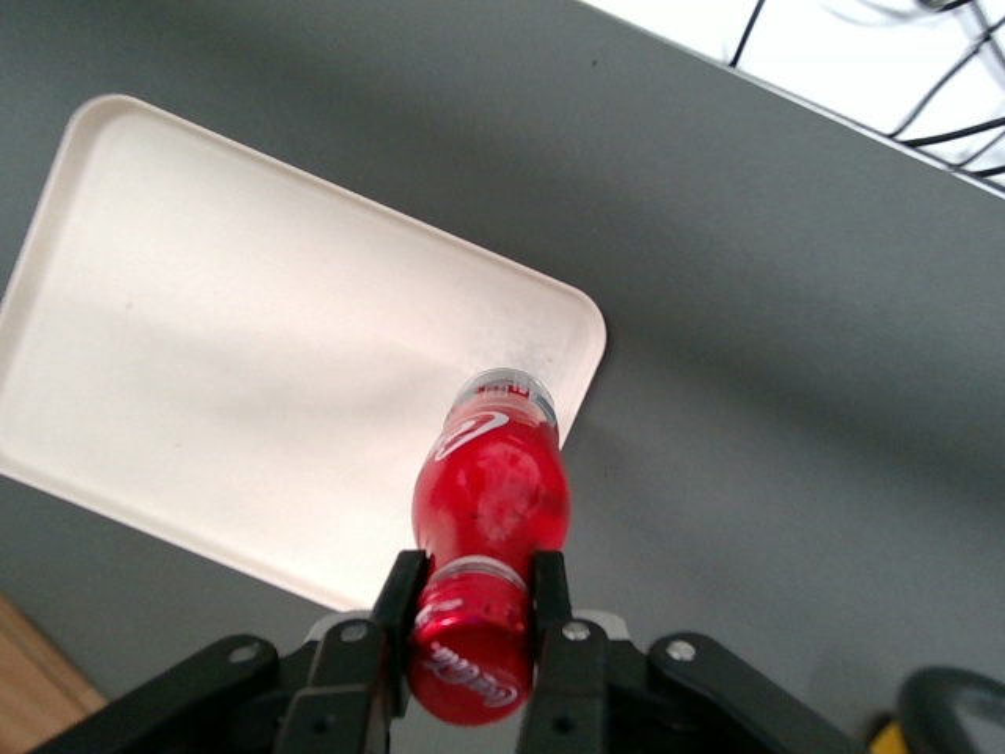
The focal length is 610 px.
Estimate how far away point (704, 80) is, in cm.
40.8
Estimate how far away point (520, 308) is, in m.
0.415
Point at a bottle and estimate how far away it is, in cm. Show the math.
Pixel: (487, 481)
Endpoints: (417, 546), (560, 548)
Size in the image = √((560 − 417)² + (548 − 546)²) = 143 px
Physical size ≈ 3.7 cm
Distance from the camera = focal length × physical size / size in the image = 610 × 3.7 / 143 = 15.8 cm
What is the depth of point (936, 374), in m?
0.428
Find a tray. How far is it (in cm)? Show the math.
Pixel: (187, 314)
Endpoints: (200, 553), (354, 194)
Size in the image = √((354 − 200)² + (553 − 194)²) = 391 px
Physical size ≈ 27.4 cm
Distance from the camera = focal length × physical size / size in the image = 610 × 27.4 / 391 = 42.7 cm
